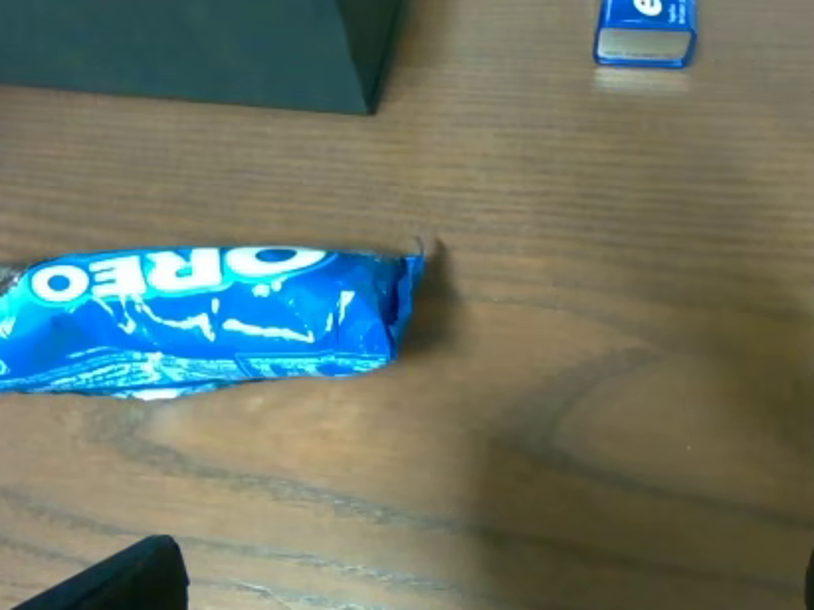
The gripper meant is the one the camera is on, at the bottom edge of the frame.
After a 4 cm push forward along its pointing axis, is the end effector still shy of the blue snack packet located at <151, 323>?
yes
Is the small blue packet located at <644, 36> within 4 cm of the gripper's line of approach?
no
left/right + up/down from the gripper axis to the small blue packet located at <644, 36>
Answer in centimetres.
right: 6.0, up: 7.9
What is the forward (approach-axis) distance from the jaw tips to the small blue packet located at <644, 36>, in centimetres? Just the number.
20.8
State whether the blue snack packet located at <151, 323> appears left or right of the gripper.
left
